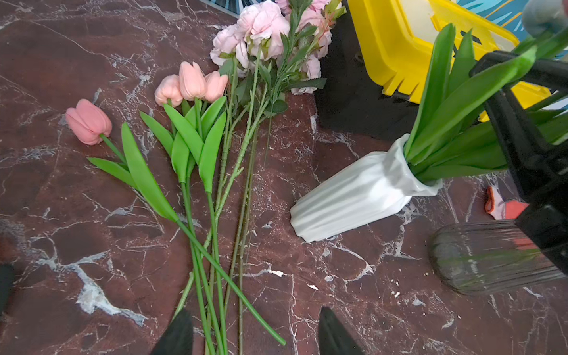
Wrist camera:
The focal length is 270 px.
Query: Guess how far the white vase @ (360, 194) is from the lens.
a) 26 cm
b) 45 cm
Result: a)
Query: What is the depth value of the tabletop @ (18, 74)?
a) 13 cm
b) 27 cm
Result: b)
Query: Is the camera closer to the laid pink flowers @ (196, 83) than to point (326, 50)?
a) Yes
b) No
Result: a)
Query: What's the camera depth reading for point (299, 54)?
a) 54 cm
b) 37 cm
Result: b)
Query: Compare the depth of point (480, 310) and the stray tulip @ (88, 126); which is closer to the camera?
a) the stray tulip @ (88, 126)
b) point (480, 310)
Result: a)
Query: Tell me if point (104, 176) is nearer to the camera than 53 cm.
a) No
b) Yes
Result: b)
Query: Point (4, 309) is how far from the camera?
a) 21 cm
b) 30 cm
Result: a)
